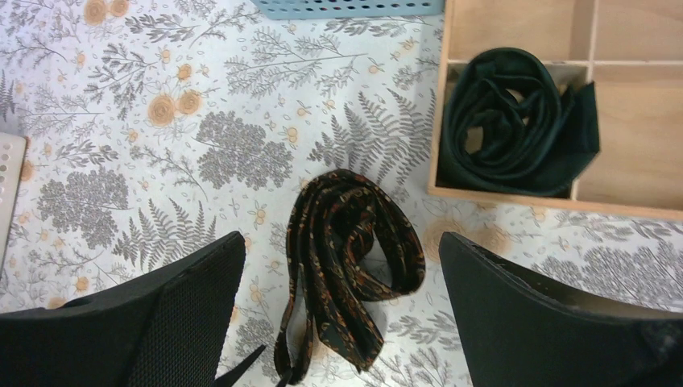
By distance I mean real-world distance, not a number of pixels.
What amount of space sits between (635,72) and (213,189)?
1.360 ft

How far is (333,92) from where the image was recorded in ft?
1.22

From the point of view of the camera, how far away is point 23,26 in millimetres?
496

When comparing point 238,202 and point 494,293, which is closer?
point 494,293

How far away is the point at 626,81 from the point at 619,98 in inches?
0.61

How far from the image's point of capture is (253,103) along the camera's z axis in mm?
395

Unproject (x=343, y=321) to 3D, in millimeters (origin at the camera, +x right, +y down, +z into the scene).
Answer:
(-1, 112, 317)

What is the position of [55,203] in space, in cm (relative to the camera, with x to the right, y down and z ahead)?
(-39.3, 0.8, 46.7)

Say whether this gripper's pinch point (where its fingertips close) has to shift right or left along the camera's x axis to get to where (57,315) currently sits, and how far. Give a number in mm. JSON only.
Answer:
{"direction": "left", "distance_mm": 46}

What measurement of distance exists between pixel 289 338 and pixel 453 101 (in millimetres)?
284

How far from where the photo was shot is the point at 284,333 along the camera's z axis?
1.170ft

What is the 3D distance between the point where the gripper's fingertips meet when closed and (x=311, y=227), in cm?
17.8

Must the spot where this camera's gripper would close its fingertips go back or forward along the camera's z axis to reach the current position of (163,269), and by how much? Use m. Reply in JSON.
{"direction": "back", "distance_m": 0.049}

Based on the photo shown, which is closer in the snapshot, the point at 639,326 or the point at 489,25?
the point at 639,326

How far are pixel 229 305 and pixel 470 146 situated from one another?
0.891ft

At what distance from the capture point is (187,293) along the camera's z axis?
0.313ft

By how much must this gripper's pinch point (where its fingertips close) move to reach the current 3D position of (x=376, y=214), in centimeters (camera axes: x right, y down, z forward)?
(3.0, -0.3, 17.3)

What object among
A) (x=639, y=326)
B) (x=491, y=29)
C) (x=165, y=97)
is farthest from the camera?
(x=165, y=97)

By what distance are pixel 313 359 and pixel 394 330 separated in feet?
0.30

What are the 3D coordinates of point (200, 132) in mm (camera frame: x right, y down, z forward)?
(-171, -77, 412)

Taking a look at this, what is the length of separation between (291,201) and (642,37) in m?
0.35

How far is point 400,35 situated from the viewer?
0.35m

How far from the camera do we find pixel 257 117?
39.4cm

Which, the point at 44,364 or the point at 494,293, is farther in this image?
the point at 494,293

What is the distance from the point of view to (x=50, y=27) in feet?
1.58

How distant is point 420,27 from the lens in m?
0.35

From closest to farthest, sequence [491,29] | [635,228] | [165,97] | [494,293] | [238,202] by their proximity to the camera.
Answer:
[494,293] < [635,228] < [491,29] < [238,202] < [165,97]
